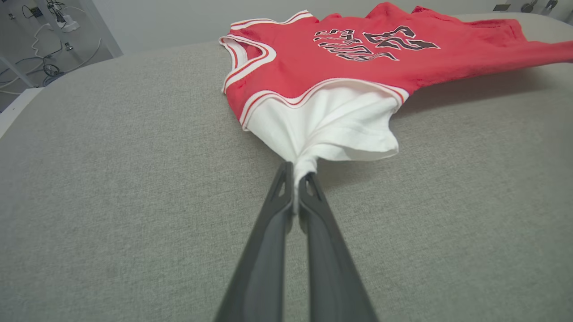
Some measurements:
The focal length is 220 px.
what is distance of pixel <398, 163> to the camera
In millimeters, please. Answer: 195 mm.
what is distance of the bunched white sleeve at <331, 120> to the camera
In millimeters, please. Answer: 149 mm.
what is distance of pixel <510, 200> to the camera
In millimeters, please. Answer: 177 mm.
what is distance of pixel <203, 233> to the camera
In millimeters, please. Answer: 166 mm.
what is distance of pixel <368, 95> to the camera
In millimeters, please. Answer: 171 mm.
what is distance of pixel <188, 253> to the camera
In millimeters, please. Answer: 158 mm.
